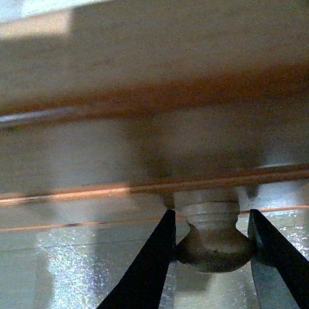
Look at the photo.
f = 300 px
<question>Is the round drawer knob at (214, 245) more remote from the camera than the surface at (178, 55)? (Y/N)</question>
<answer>Y.</answer>
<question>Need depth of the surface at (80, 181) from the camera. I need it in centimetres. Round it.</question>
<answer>Around 8 centimetres.</answer>
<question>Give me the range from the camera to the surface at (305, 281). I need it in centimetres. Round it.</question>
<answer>Around 6 centimetres.</answer>
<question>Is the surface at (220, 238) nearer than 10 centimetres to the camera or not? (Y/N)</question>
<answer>Y.</answer>
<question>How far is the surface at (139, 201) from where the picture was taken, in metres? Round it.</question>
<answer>Around 0.09 metres.</answer>
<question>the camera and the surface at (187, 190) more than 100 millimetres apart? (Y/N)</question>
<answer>N.</answer>
